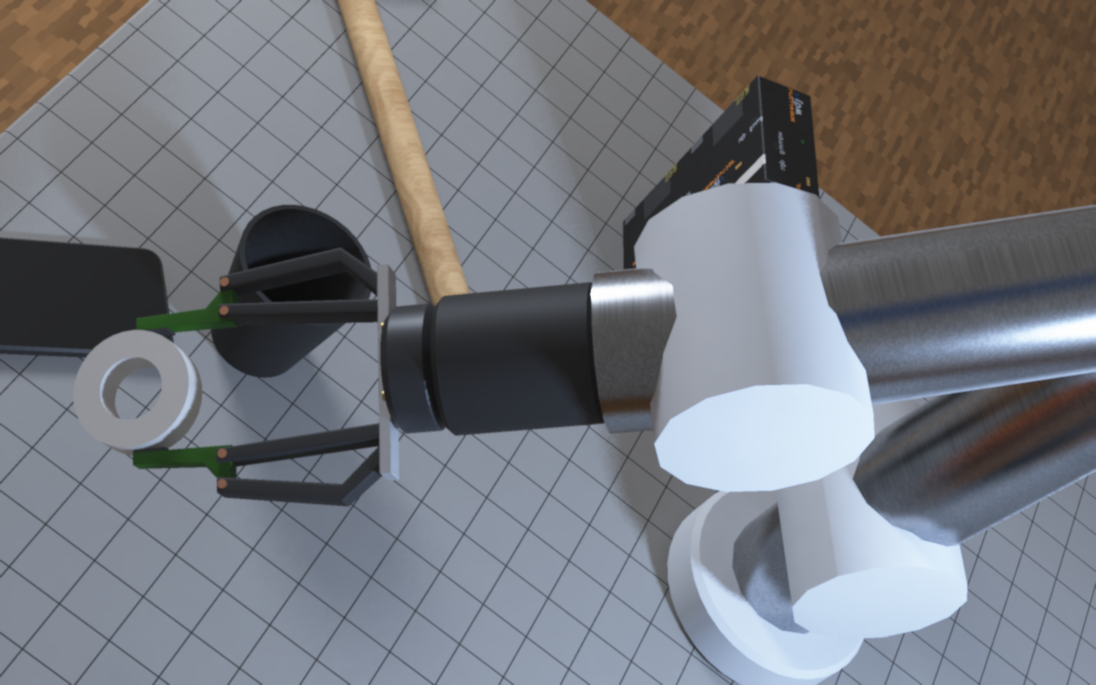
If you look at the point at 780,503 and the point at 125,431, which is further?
the point at 780,503

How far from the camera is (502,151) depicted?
49.30 inches

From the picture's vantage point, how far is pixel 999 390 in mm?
955

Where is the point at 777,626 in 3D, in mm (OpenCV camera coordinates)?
(140, 173, 1108)

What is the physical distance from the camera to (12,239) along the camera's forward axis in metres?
1.020

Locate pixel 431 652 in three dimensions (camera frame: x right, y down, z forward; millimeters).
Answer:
(-65, 174, 1025)

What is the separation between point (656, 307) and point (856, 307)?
3.55 inches

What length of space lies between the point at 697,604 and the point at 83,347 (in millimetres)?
392

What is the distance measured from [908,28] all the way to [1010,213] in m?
0.351

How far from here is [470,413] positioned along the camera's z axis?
33.57 inches

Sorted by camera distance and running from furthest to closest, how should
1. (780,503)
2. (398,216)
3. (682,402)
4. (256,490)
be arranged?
(398,216)
(780,503)
(256,490)
(682,402)

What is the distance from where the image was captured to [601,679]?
1.071 meters

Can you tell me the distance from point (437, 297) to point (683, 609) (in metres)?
0.245

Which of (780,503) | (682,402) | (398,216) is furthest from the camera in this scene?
(398,216)

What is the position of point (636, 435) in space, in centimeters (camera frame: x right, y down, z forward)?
(5.7, 6.0, 118.0)

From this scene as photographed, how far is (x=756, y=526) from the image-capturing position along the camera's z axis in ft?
3.635

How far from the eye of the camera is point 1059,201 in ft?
9.371

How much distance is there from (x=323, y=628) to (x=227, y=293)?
20.8cm

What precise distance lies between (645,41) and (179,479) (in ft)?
5.502

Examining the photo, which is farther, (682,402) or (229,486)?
(229,486)

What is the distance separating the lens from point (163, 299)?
104.8cm

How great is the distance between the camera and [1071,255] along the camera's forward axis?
0.825 meters
